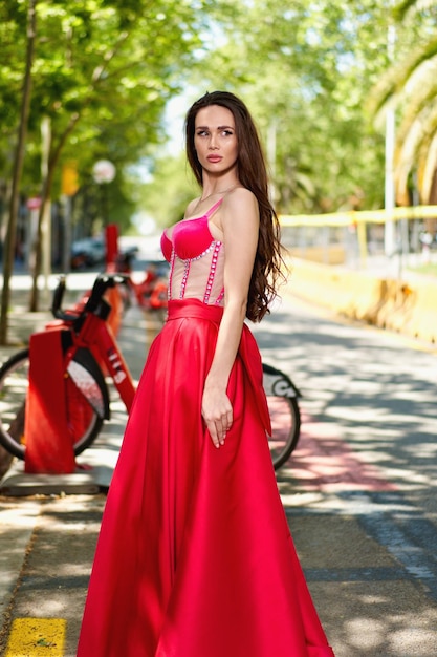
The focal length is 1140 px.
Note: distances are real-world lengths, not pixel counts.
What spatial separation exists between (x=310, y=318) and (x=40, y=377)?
47.5 feet

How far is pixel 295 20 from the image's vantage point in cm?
4372

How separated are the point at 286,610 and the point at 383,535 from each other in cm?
238

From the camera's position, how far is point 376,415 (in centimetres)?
939

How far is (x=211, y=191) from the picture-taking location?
140 inches

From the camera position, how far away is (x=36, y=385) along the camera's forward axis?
6586mm

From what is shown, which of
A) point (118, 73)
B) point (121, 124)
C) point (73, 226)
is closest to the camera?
point (118, 73)

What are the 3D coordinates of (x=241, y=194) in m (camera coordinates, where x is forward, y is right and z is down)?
(3.41, 0.07, -0.40)

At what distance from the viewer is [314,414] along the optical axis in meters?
9.44

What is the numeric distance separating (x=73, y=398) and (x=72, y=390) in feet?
0.19

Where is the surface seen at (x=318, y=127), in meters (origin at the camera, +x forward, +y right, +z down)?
(53.94, 4.71, -9.48)

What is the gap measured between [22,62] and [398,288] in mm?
6989

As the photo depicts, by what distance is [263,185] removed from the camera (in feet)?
11.5

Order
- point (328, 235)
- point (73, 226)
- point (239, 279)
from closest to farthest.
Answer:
point (239, 279), point (328, 235), point (73, 226)

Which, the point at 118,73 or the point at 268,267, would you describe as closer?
the point at 268,267

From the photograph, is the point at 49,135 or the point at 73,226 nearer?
the point at 49,135

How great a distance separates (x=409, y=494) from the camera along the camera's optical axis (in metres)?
6.59

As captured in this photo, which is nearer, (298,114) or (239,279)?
(239,279)

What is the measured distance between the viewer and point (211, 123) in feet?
11.5

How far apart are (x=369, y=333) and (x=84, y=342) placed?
35.9 ft

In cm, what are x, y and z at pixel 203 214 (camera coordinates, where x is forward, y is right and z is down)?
(347, -4, -35)

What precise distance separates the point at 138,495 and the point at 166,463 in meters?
0.16

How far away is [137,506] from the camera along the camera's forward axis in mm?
3543
